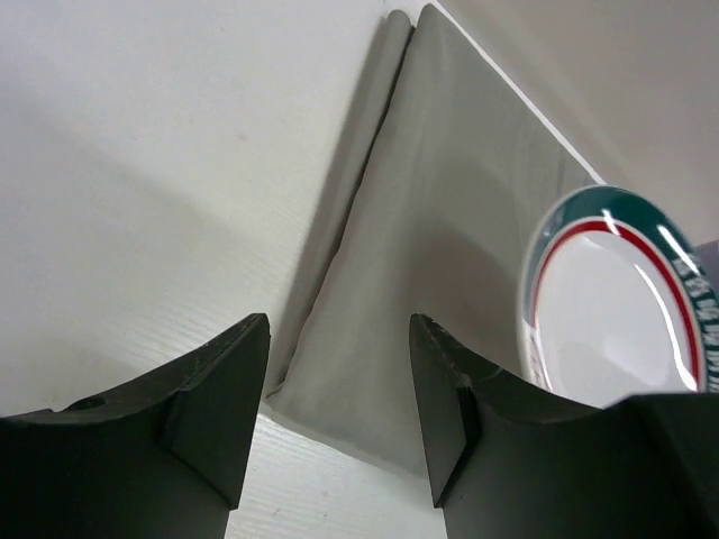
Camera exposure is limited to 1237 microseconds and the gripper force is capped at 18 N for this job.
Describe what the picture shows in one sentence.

A two-fingered gripper is above a pale surface with a folded grey cloth on it, and a round, plate-like dish with a coloured rim is on the right.

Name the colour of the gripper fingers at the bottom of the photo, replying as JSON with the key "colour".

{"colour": "black"}

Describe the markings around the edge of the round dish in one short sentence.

It has a dark green rim with a pale pattern and a red ring inside it.

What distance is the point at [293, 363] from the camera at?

22.3 cm

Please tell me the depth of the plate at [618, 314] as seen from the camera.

29.6 cm

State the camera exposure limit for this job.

1237 microseconds

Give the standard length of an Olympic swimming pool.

50 metres

